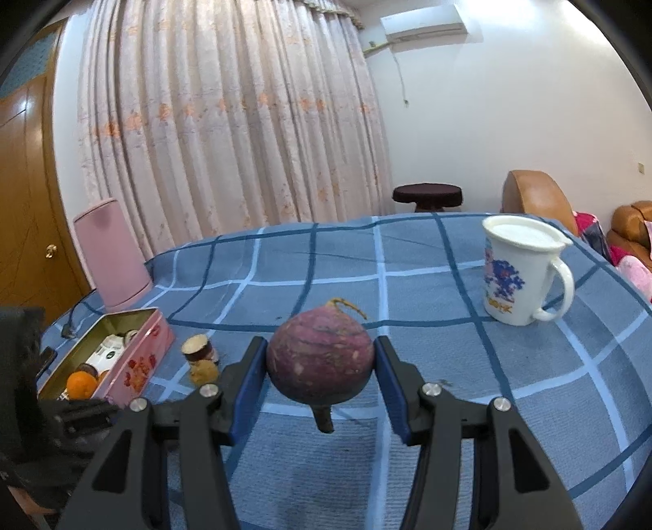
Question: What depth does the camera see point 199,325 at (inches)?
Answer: 12.1 inches

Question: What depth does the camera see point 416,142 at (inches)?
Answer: 80.1 inches

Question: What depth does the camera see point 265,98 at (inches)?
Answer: 45.1 inches

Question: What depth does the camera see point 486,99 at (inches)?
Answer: 54.4 inches

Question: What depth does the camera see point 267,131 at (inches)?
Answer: 48.6 inches

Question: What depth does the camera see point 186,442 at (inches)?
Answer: 2.0 inches

